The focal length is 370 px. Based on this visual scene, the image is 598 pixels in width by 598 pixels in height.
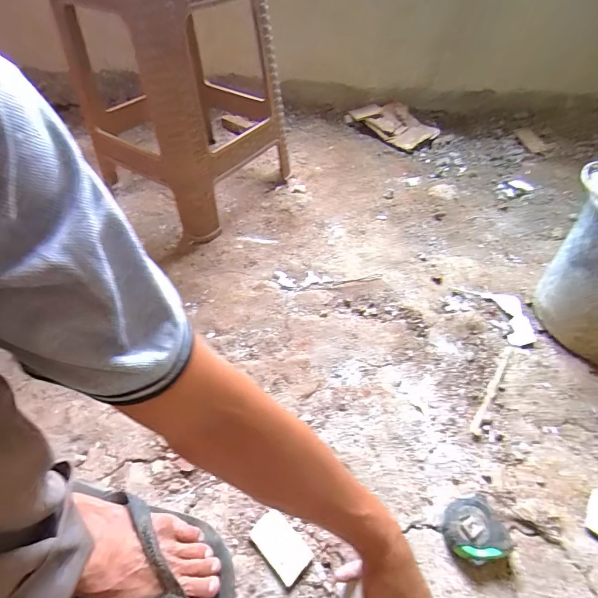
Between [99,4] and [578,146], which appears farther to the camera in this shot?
[578,146]

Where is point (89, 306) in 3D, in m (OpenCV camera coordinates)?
(-0.099, 0.003, 0.174)

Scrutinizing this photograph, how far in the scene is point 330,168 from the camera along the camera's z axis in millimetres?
1068

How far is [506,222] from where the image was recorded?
38.32 inches

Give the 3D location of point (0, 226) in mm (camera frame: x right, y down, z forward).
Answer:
(-115, -28, 141)

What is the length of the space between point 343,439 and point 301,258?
1.302 feet

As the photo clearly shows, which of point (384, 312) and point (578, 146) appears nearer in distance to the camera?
point (384, 312)

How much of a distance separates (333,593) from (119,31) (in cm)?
133.6

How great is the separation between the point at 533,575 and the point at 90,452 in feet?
1.946

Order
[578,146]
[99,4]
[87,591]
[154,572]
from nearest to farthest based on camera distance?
[87,591] → [154,572] → [99,4] → [578,146]

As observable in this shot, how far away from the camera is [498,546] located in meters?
0.446

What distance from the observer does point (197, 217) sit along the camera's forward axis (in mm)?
797

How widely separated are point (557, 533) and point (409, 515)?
190mm

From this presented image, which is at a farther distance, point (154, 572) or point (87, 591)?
point (154, 572)

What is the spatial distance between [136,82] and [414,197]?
92.0 centimetres

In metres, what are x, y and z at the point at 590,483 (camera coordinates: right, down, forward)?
(0.418, 0.265, 0.527)

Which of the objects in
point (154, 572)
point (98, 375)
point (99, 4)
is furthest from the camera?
point (99, 4)

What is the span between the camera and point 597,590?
442 mm

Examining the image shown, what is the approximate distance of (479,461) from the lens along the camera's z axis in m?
0.552

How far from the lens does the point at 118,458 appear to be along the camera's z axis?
1.657ft

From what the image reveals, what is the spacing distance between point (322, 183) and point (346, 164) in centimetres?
15.2

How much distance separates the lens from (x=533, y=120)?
1.372m

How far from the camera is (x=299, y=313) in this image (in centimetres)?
69.8
